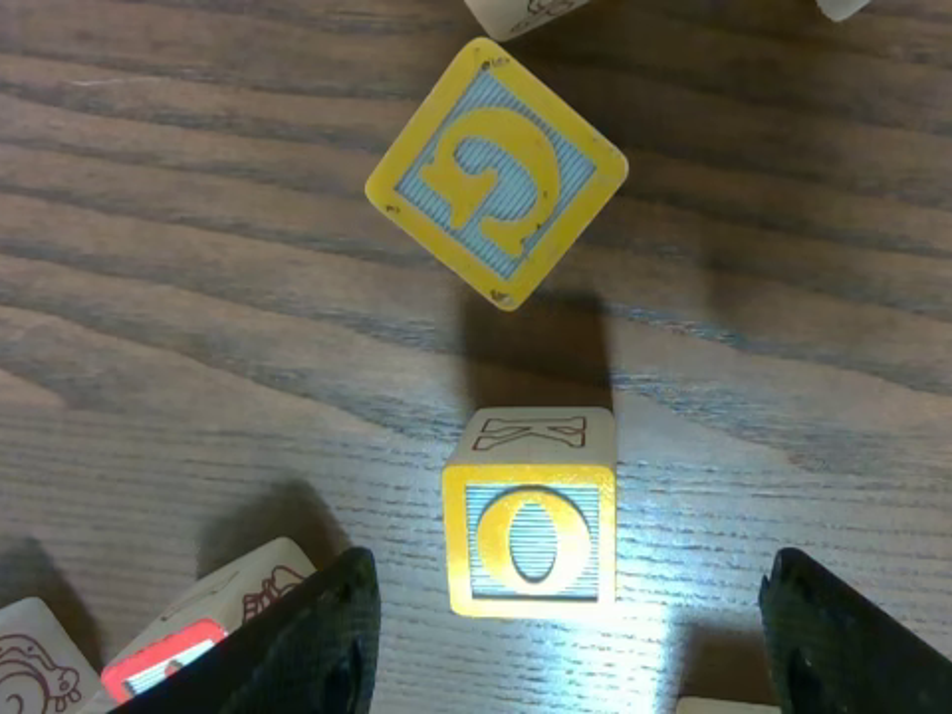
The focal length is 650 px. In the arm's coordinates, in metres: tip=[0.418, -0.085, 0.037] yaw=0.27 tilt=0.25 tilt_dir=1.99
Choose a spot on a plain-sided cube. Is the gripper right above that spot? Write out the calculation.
Plain-sided cube: pixel (8, 665)
Going straight down, the gripper lands at: (564, 536)
Gap right in the picture: about -0.126 m
Gap up in the picture: about -0.046 m
Picture right, in the arm's axes = (cos(yaw), sin(yaw)) = (cos(0.27), sin(0.27)) = (0.964, 0.267)
Picture up, in the arm's axes = (-sin(yaw), cos(yaw)) = (-0.267, 0.964)
Move = gap right * picture right + gap up * picture up = -0.126 * (0.964, 0.267) + (-0.046) * (-0.267, 0.964) = (-0.109, -0.078) m
Target = tip + move = (0.418, -0.085) + (-0.109, -0.078) = (0.309, -0.163) m
Distance to move = sqrt((-0.109)^2 + (-0.078)^2) = 0.134 m
Lined up (within 0.02 m)? 0.134 >= 0.02, so no
